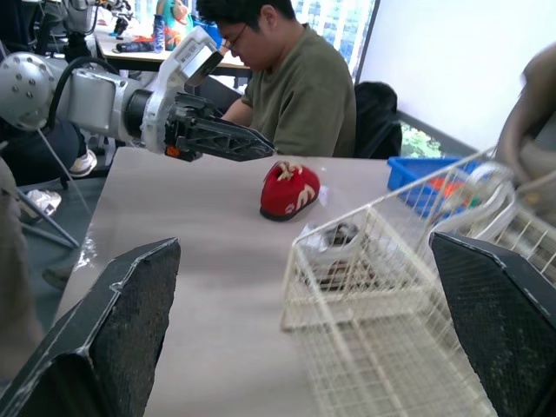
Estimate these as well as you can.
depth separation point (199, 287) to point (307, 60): 0.48 m
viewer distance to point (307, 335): 0.33 m
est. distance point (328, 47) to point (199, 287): 0.74 m
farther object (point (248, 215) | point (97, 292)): Point (248, 215)
